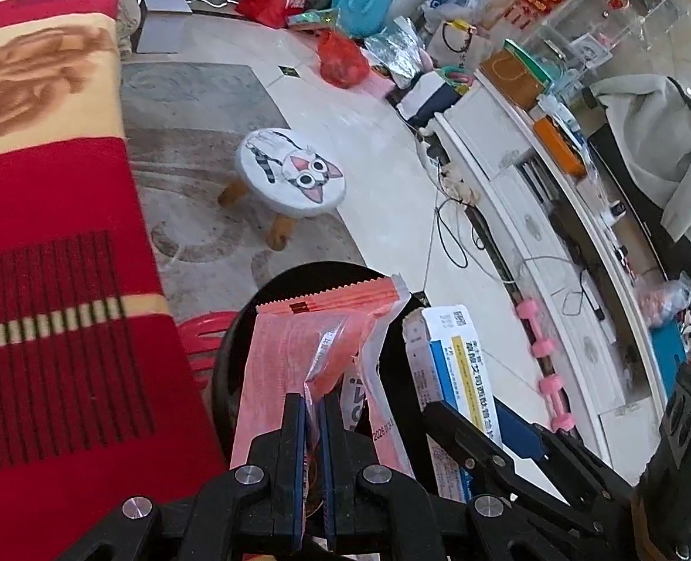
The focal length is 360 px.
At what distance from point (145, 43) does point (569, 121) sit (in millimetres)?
1765

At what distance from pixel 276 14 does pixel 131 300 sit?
2028mm

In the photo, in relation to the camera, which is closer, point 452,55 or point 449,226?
point 449,226

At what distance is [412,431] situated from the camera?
0.646ft

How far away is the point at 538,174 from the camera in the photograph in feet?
4.37

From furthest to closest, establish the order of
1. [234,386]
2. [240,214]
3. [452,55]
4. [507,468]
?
1. [452,55]
2. [240,214]
3. [234,386]
4. [507,468]

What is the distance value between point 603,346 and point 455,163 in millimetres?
1005

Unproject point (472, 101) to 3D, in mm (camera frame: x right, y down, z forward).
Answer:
(586, -817, 1426)

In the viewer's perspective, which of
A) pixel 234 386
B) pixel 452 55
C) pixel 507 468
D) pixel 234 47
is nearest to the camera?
pixel 507 468

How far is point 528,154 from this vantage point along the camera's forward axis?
4.319 feet

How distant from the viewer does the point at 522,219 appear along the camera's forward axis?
1.38 meters

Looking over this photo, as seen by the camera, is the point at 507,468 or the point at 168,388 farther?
the point at 168,388

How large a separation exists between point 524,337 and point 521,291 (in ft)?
0.64

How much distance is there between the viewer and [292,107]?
1.24 meters

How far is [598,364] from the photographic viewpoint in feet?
3.76

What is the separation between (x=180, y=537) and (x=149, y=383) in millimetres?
114

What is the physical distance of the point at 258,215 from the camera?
2.900 ft

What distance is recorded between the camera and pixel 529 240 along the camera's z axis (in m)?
1.37

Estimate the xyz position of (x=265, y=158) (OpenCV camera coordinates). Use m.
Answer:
(-0.171, -0.275, 0.759)

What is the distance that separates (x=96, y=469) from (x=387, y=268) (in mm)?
977

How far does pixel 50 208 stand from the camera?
158 mm

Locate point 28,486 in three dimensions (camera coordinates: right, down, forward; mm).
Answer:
(-139, 88, 92)

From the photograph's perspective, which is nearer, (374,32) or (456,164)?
(456,164)
